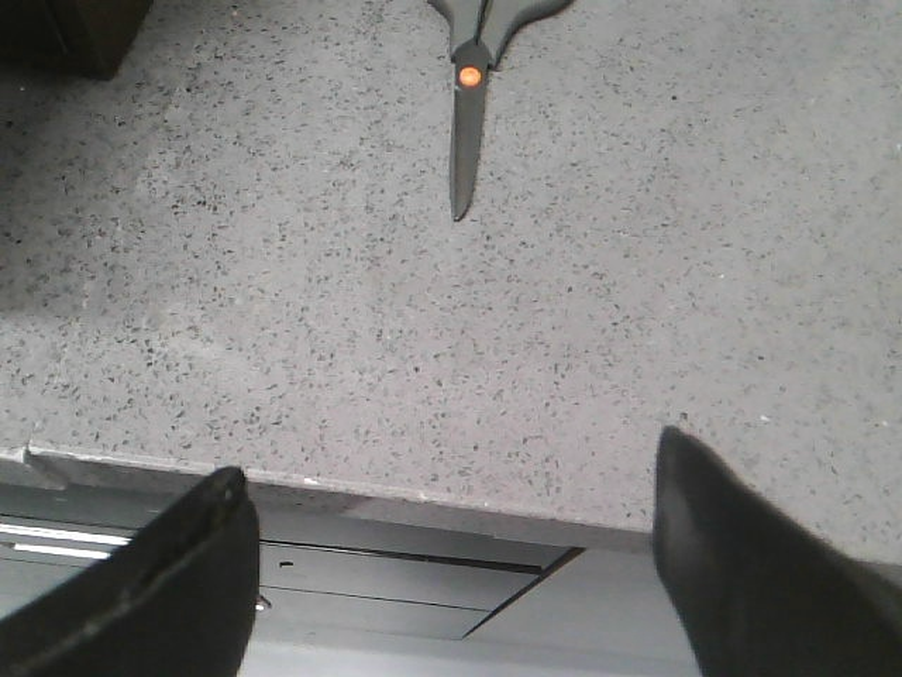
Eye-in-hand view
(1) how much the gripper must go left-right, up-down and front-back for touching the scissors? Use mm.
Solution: Right 14 millimetres, up 88 millimetres and forward 283 millimetres.
